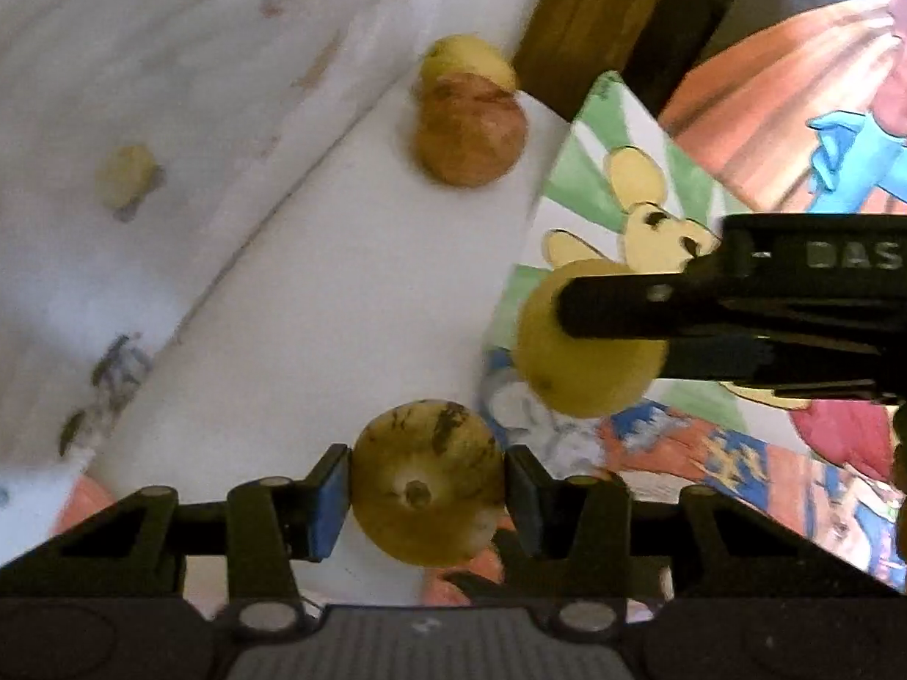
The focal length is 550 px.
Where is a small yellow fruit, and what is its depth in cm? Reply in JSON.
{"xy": [468, 60], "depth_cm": 30.2}
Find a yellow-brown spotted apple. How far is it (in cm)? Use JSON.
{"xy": [424, 456], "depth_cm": 13.4}
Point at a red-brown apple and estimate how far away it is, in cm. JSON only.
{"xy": [468, 141], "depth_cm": 27.8}
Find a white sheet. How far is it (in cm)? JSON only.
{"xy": [314, 317], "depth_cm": 22.9}
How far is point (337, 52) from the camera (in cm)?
15.2
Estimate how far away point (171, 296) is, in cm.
13.0
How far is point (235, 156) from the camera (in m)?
0.126
